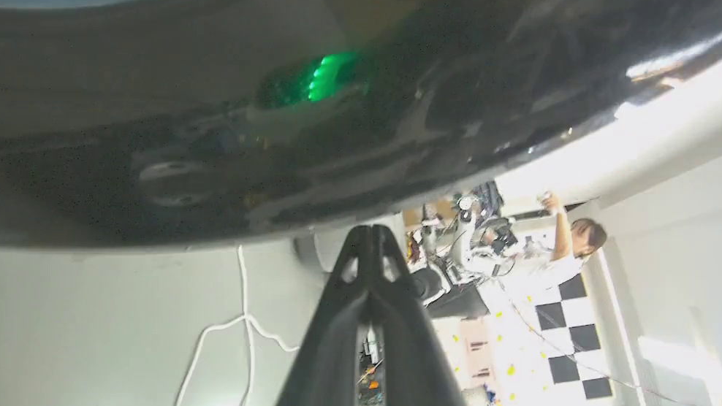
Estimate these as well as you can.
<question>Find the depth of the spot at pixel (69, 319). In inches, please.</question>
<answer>21</answer>
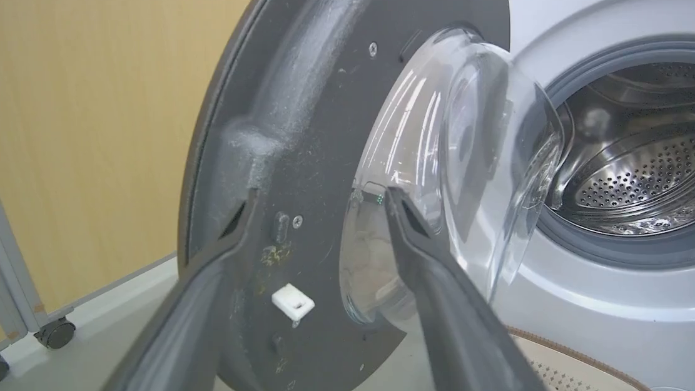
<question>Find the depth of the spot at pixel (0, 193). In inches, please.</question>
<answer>20</answer>
